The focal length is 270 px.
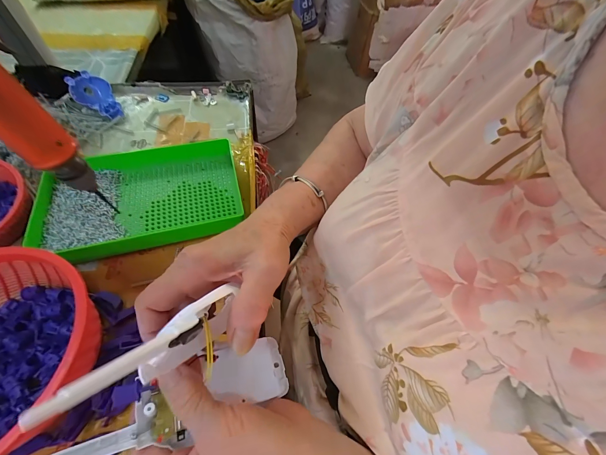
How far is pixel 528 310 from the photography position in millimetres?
129

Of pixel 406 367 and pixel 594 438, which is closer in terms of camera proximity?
pixel 594 438

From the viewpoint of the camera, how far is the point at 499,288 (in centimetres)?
14.1

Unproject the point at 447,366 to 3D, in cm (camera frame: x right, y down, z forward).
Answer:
(7.9, 7.5, 14.6)

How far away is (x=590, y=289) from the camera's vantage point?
0.373ft

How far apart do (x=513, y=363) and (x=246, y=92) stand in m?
0.543

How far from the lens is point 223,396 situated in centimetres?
20.1

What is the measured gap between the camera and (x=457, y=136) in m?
0.166

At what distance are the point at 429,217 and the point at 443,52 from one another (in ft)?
0.373

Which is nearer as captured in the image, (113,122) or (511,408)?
(511,408)

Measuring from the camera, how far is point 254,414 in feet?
0.566

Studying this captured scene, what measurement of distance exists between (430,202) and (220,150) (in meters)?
0.333

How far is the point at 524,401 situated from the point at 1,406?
391 mm

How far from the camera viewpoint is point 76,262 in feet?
1.044

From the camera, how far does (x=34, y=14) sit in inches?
28.46

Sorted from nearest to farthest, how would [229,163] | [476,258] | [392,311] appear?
1. [476,258]
2. [392,311]
3. [229,163]

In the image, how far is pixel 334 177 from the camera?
0.301 m

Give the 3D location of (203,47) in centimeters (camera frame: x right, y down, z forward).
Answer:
(-37.2, -67.0, 100.2)

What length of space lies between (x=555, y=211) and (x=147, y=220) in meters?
0.392

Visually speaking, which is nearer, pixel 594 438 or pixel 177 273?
pixel 594 438

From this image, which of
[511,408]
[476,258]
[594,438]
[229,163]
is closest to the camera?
[594,438]

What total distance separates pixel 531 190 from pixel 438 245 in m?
0.053

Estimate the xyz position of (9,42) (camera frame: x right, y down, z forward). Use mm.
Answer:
(-432, -272, 396)
